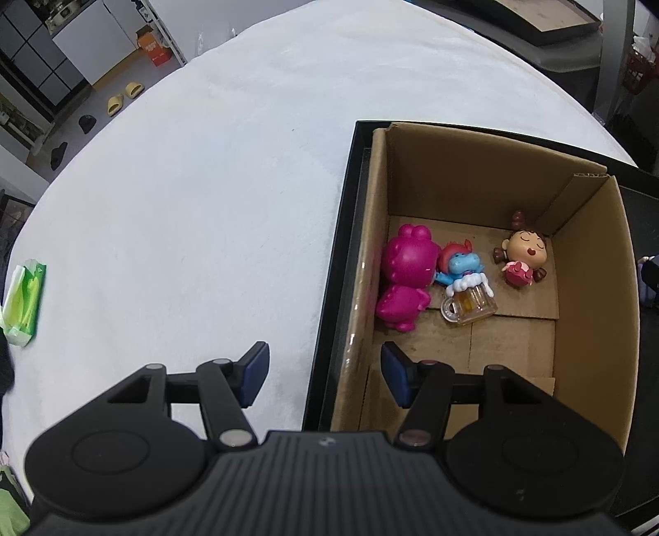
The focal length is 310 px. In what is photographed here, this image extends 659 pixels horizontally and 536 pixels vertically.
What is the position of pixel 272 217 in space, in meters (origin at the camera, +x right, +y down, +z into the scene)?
(-0.047, -0.051, 0.266)

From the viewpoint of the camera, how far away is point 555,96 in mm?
242

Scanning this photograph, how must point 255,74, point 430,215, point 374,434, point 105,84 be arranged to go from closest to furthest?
1. point 374,434
2. point 430,215
3. point 255,74
4. point 105,84

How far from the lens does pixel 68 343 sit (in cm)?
27.9

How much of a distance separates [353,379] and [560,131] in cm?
33.1

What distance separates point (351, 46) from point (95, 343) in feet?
1.631

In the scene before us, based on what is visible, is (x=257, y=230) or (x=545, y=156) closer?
(x=545, y=156)

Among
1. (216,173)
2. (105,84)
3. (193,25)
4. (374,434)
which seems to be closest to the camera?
(374,434)

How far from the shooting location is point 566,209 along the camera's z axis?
161 millimetres

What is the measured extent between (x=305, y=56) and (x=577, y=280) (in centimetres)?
41.6

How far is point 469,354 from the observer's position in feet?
0.627

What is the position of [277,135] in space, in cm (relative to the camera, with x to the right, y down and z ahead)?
(-5.1, -14.9, 30.2)

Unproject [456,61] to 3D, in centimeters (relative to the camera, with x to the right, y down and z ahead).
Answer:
(16.6, -26.9, 29.1)

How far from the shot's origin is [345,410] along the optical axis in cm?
11.2

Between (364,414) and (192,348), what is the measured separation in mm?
151

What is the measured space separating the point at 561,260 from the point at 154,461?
255 mm

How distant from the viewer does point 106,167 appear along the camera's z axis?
1.229 feet

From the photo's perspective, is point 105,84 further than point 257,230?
Yes

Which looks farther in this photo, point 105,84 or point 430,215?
point 105,84

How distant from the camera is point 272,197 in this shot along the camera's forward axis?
274 millimetres

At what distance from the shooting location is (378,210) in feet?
0.461

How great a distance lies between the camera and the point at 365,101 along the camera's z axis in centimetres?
29.4

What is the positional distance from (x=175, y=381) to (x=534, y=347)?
22.1 cm
